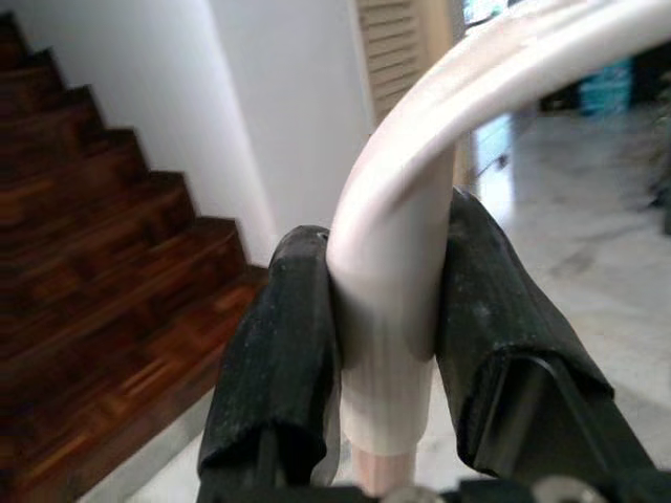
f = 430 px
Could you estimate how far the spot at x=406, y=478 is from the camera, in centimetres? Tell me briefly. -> Depth: 11.4 centimetres.
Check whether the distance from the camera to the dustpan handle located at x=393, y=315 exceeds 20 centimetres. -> no
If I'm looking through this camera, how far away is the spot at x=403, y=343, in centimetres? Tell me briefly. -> Roughly 7.7 centimetres from the viewpoint.
